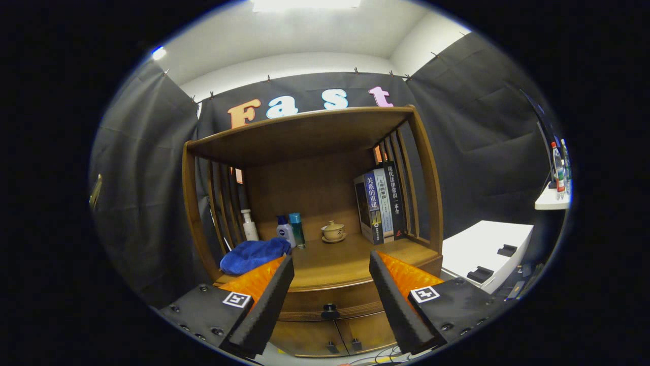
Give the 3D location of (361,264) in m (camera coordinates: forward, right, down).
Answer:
(0.372, 0.080, 0.212)

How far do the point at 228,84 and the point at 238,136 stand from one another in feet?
5.024

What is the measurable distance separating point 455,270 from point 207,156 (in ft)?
2.874

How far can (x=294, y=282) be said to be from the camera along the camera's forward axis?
1.040 feet

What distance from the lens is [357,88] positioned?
3.938ft

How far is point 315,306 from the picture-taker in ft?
0.928

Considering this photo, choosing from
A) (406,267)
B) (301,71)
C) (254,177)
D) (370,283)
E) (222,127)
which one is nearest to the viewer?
(406,267)

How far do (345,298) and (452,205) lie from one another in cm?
124.6

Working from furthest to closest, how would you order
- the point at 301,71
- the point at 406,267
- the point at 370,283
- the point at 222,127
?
the point at 301,71, the point at 222,127, the point at 370,283, the point at 406,267

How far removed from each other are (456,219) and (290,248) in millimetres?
1280

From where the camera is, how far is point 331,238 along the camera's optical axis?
0.571 m

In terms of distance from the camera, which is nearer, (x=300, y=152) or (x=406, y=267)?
(x=406, y=267)

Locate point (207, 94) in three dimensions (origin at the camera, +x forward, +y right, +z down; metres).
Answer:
(1.022, -1.204, -1.078)

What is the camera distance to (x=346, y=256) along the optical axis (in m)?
0.435

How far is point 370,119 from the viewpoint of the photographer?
37.0 cm

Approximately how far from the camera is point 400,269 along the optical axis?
0.101 meters

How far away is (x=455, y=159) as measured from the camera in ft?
3.348

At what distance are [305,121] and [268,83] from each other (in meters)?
1.292

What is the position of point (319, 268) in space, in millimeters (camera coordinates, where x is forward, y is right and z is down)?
(384, -27, 231)

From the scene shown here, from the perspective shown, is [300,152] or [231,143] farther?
[300,152]

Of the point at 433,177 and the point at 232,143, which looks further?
the point at 232,143

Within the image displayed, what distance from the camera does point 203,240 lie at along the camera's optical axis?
0.298 metres

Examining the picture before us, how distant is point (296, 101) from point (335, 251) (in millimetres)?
1240
